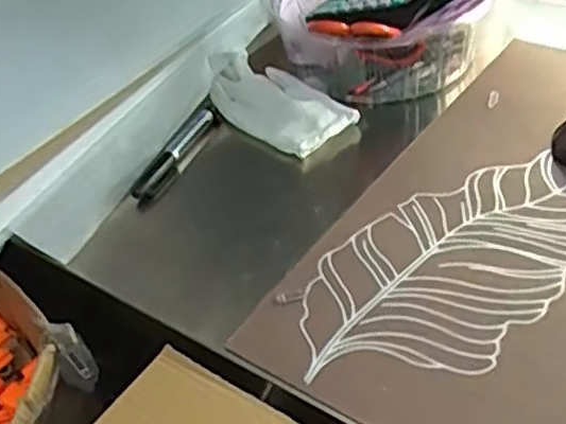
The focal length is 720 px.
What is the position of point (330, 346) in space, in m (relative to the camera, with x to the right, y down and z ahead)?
(0.033, 0.093, 0.500)

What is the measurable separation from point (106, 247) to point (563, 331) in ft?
1.257

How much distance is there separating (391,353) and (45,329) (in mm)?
264

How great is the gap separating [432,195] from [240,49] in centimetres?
29.3

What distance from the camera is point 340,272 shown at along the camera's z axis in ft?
1.819

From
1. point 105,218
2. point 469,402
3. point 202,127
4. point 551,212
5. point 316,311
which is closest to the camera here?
point 469,402

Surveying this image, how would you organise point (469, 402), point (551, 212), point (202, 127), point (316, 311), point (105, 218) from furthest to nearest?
point (202, 127)
point (105, 218)
point (551, 212)
point (316, 311)
point (469, 402)

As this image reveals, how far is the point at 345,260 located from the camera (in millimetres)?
565

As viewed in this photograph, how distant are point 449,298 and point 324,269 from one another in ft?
0.316

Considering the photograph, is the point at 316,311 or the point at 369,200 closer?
the point at 316,311

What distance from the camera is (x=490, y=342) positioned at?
487mm

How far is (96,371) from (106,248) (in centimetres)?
12.5

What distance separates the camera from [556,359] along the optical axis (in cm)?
47.2

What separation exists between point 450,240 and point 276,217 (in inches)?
5.69

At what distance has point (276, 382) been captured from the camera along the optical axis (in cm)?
48.4

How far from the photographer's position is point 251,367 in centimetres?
49.5

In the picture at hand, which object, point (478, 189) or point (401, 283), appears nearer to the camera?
point (401, 283)

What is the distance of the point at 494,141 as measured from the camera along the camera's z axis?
2.171 ft

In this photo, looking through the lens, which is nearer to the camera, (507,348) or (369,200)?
(507,348)

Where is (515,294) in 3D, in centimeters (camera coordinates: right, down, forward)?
(16.7, 5.9, 51.8)

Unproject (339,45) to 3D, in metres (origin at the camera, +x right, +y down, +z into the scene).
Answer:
(0.056, -0.167, 0.722)

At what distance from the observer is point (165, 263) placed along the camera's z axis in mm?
680

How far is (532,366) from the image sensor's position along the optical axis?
47.1 cm
